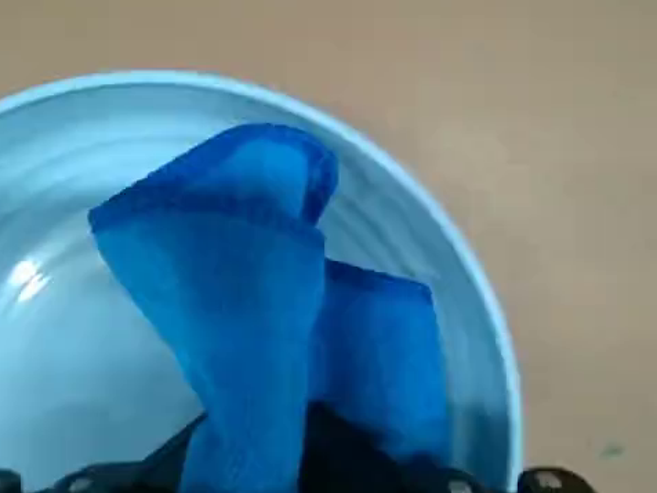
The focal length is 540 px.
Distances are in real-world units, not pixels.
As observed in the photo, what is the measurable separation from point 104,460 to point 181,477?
0.247ft

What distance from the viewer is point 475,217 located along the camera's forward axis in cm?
17.1

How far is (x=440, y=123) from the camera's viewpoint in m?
0.17

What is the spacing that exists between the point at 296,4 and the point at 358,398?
11.8cm

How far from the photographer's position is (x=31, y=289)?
159mm

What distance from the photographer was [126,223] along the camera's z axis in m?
0.11

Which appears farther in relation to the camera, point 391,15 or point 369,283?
point 391,15

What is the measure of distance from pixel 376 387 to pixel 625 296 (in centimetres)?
9.4

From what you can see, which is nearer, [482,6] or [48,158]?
[48,158]

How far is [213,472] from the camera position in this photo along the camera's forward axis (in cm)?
10.3

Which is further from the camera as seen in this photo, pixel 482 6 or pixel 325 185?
pixel 482 6

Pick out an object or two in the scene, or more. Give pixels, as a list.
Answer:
- cloth [257, 271]

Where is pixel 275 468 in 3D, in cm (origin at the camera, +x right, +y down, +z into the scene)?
(-1.1, 4.4, 10.6)

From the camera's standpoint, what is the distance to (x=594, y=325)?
0.17 meters

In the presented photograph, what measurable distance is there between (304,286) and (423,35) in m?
0.10

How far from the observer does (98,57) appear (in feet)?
0.53

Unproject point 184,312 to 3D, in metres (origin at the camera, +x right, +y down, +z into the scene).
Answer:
(-0.030, 0.014, 0.109)

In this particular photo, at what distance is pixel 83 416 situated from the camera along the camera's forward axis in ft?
0.53
